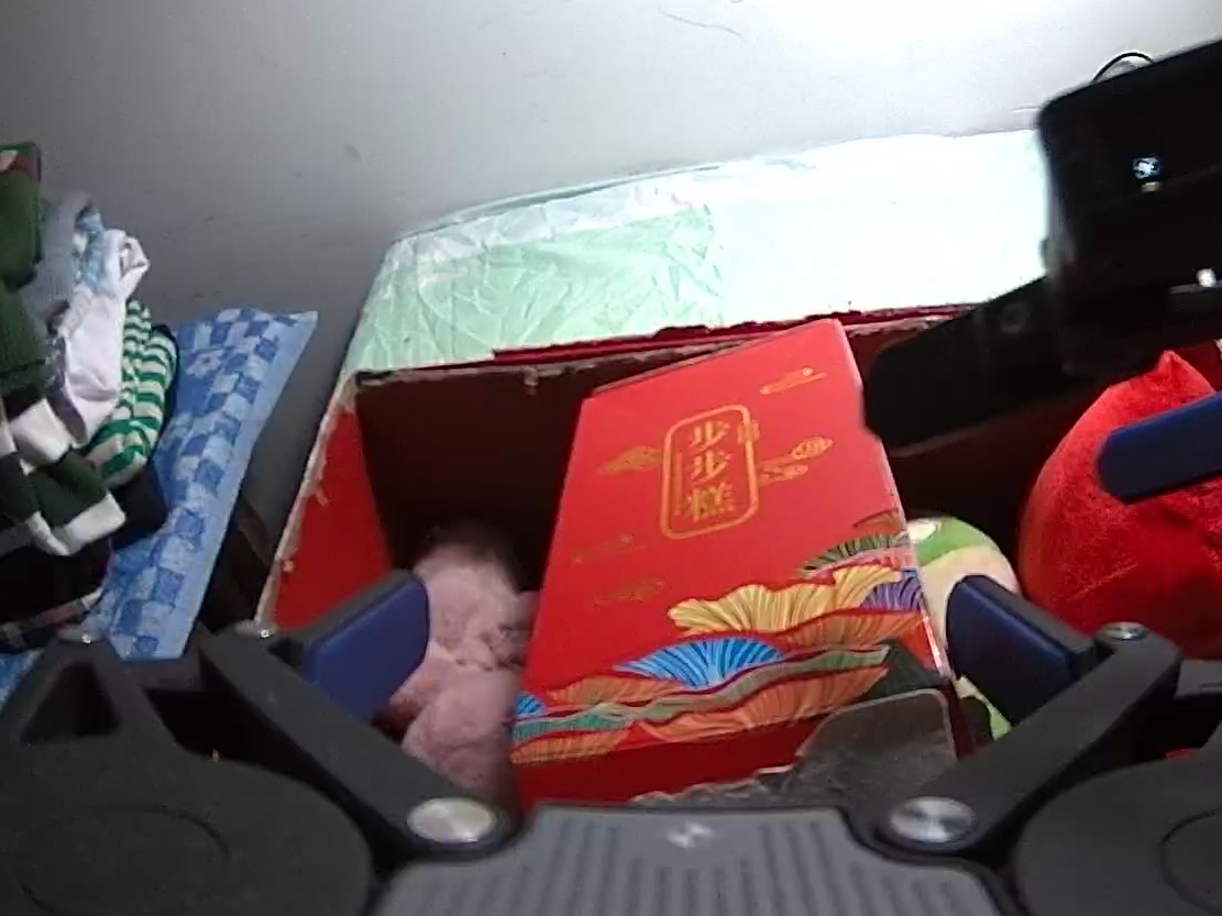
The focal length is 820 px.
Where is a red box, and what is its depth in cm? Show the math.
Location: (728, 586)
Opposite edges: (537, 621), (902, 513)
Size in pixels = √((902 − 537)² + (621 − 513)²) = 381 px
True size ≈ 7.8 cm
Distance from the camera = focal length × true size / size in pixels = 820 × 7.8 / 381 = 16.8 cm
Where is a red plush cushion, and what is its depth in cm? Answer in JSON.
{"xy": [1187, 562], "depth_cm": 16.5}
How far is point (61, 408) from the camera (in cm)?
32.5
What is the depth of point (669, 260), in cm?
53.2
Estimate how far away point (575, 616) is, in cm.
16.1
